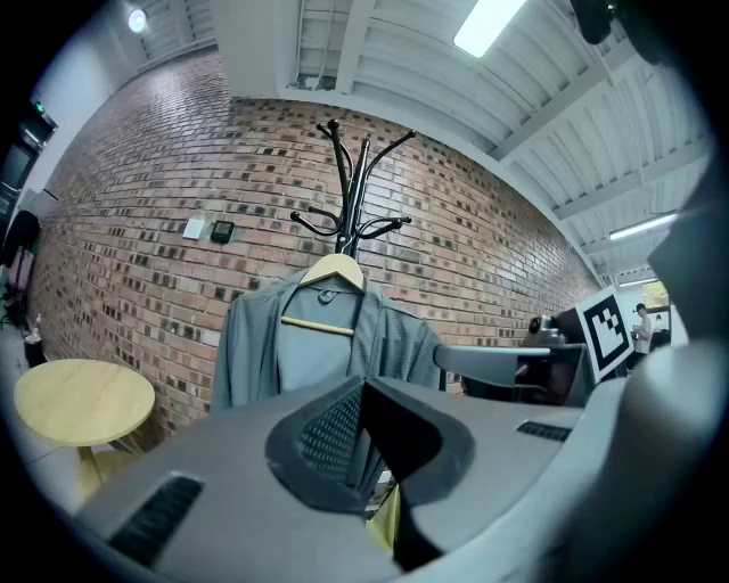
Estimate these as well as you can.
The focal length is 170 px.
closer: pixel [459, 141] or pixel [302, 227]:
pixel [302, 227]
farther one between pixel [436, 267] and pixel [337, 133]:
pixel [436, 267]
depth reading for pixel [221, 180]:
0.665 metres
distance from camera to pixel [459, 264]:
0.941 metres
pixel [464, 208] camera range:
1.072 metres
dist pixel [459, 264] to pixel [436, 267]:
0.185 metres
